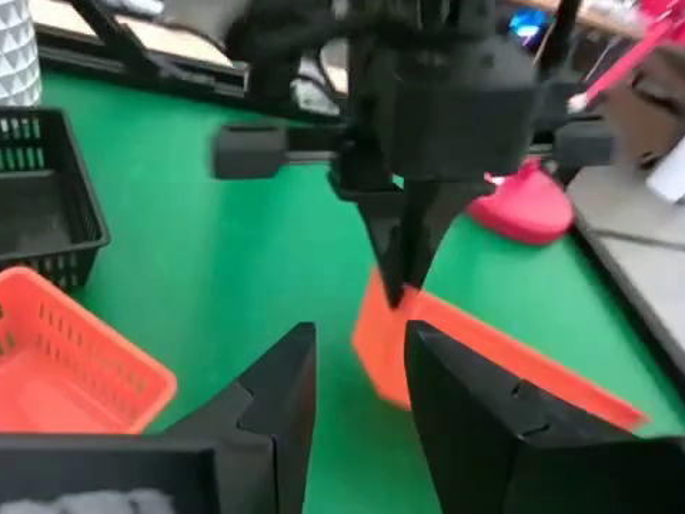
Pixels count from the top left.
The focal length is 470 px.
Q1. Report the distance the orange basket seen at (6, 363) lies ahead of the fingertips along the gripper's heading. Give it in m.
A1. 0.123

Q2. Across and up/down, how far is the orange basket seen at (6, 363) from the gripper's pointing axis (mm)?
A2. 182 left, then 86 down

